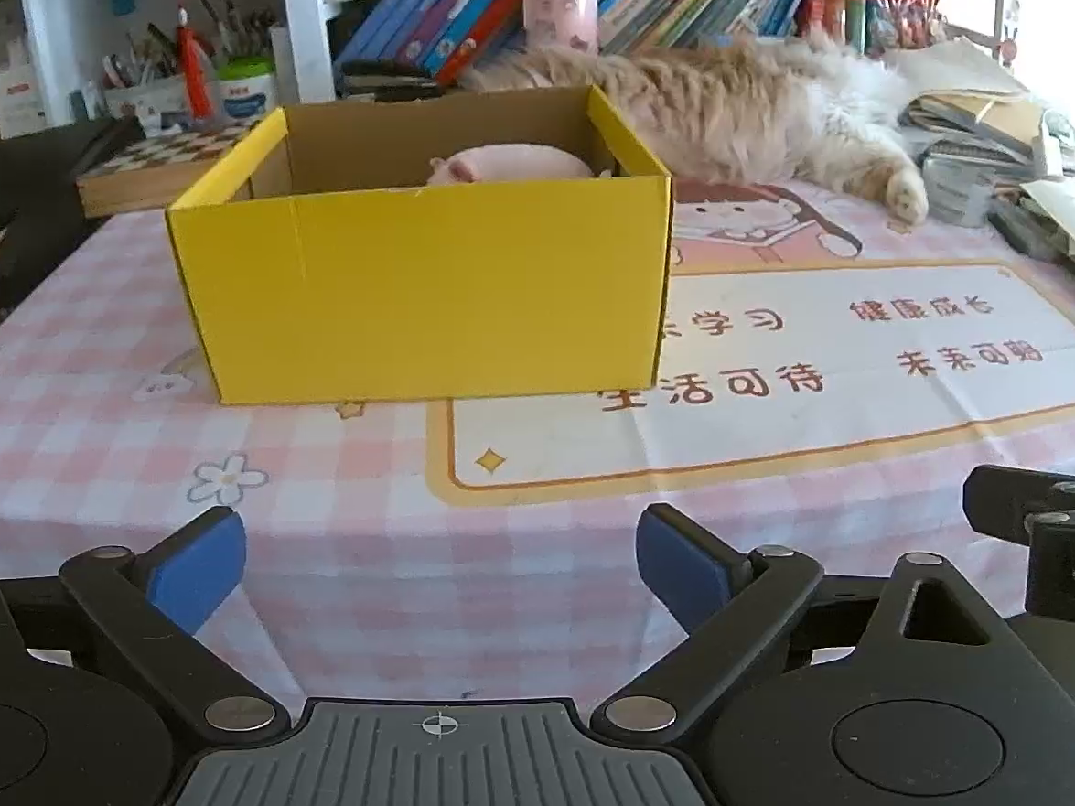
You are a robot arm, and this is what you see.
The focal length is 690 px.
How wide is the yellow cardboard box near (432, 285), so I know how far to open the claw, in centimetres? 23.4
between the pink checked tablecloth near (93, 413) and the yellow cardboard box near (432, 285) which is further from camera pink checked tablecloth
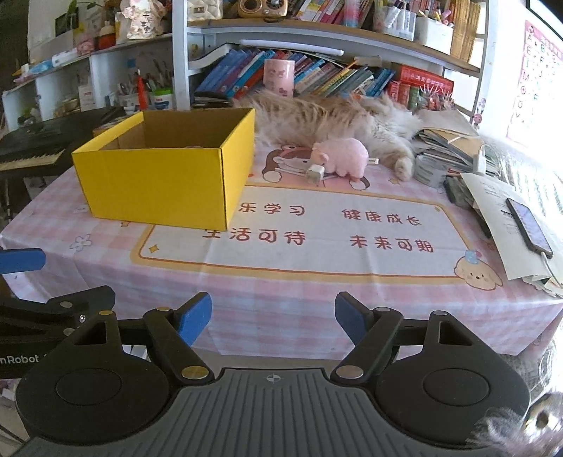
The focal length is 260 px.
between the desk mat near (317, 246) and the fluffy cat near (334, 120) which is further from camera fluffy cat
